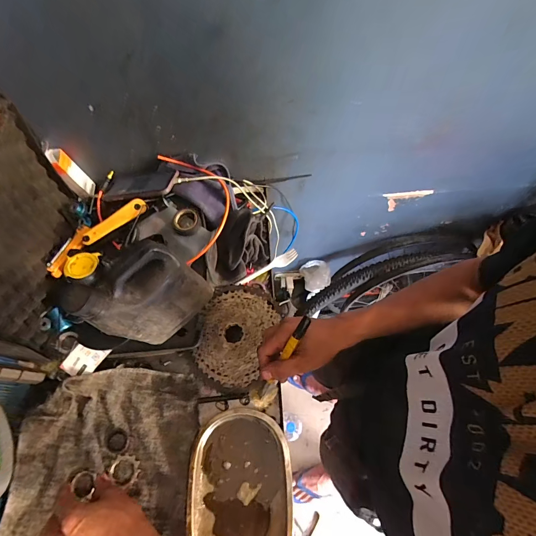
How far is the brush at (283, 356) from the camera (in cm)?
43.8
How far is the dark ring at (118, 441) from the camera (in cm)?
51.0
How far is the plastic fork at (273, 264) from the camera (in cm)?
62.6
